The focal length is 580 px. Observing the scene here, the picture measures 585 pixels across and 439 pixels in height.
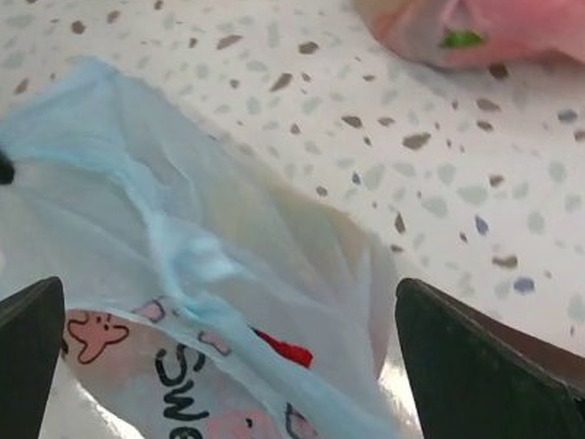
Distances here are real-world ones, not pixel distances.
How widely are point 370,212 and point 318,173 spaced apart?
2.28 inches

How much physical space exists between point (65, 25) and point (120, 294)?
15.19 inches

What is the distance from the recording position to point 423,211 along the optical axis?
492mm

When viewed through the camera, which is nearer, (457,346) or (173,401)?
(457,346)

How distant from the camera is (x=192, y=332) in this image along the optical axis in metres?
0.307

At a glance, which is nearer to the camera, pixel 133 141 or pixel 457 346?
pixel 457 346

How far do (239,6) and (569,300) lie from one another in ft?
1.320

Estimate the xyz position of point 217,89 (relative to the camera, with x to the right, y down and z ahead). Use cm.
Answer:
(-7.3, -12.4, 54.8)

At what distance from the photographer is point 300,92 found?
1.771 feet

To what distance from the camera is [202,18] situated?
1.900 feet

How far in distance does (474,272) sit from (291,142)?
0.622 ft

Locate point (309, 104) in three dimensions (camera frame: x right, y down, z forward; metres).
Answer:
(0.014, -0.105, 0.535)

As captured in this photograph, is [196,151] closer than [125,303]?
No

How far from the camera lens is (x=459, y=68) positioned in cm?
53.7

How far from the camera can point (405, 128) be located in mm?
520

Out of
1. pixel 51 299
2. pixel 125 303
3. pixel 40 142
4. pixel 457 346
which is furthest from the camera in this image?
pixel 40 142

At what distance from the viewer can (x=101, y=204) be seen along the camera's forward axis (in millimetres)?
354

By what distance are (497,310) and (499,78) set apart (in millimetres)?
210

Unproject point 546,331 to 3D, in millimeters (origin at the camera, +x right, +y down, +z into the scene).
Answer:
(190, 85, 453)

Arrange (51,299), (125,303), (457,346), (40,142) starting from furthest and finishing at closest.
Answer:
(40,142) → (125,303) → (51,299) → (457,346)

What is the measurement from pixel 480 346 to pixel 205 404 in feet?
0.885

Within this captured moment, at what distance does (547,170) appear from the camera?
1.633 ft

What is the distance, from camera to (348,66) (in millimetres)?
546
